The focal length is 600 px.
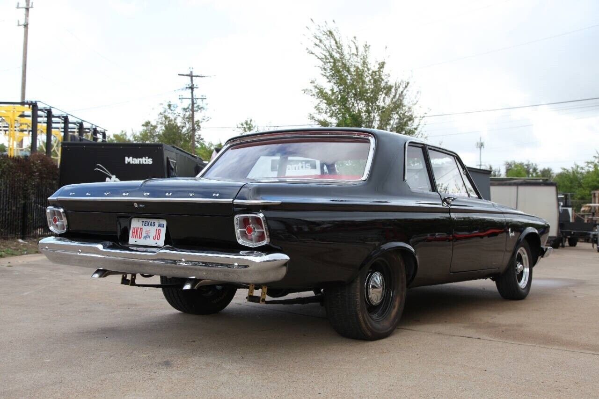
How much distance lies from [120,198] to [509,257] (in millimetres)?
4217

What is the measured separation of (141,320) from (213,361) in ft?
5.37

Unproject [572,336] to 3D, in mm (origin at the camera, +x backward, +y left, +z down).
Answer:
(-4883, -2215, 1108)

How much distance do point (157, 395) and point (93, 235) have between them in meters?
1.63

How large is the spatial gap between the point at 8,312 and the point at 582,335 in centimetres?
513

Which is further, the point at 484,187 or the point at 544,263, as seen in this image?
the point at 484,187

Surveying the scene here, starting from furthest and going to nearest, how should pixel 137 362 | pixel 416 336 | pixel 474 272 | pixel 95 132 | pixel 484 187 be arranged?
pixel 95 132 > pixel 484 187 > pixel 474 272 > pixel 416 336 > pixel 137 362

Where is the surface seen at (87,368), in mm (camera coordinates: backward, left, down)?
(-3789, 1333, 1063)

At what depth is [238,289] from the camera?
780 centimetres

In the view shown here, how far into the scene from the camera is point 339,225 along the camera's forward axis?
13.4 ft

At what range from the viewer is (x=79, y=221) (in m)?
4.49

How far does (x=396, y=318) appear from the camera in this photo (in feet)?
15.5

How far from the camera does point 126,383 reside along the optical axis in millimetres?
3463

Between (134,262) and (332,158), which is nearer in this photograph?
(134,262)

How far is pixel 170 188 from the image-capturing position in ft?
13.2

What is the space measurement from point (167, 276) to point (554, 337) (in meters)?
3.09

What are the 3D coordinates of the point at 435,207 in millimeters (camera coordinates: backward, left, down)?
(-5160, -1165, 68)

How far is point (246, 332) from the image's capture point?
4879 millimetres

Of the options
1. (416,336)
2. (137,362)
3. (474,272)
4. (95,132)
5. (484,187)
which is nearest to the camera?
(137,362)

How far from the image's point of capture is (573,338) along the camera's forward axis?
4.77 metres

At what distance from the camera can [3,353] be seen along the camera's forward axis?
412 cm

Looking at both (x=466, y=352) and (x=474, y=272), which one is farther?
(x=474, y=272)

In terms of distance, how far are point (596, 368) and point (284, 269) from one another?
2.13m
